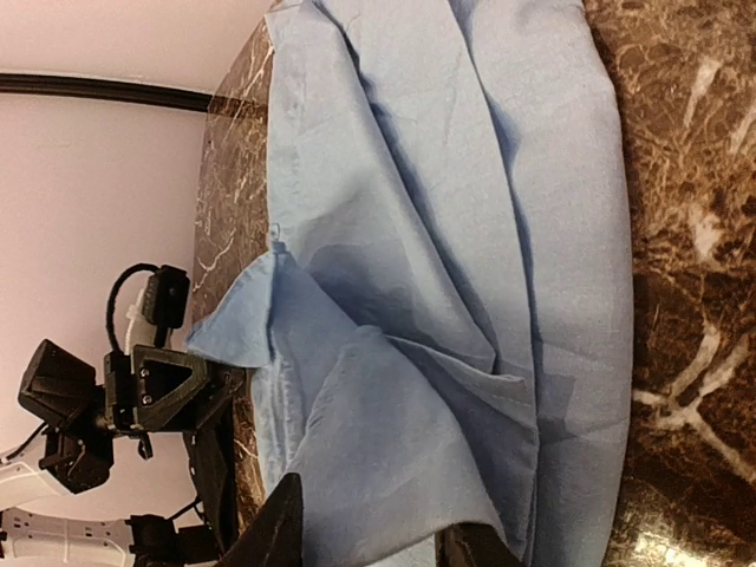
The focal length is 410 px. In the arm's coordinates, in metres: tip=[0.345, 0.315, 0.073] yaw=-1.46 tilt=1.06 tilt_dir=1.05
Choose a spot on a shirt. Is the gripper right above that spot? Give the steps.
Shirt: at (473, 213)
Going straight down, the gripper lands at: (368, 489)
Offset right in the image ≈ -0.008 m, after correcting for the viewing angle (in raw pixels, the point is right of the landing spot)
Offset up in the image ≈ 0.080 m
Image right, in the arm's axes = (cos(yaw), sin(yaw)) = (cos(-1.46), sin(-1.46)) = (0.111, -0.994)
Image up, in the arm's axes = (-sin(yaw), cos(yaw)) = (0.994, 0.111)
Move = offset right × image right + offset up × image up = -0.008 × (0.111, -0.994) + 0.080 × (0.994, 0.111) = (0.079, 0.017) m
New position = tip + move = (0.345, 0.315) + (0.079, 0.017) = (0.424, 0.332) m
Distance to move = √(0.079² + 0.017²) = 0.081 m
Lined up (within 0.02 m)? 0.081 ≥ 0.02, so no
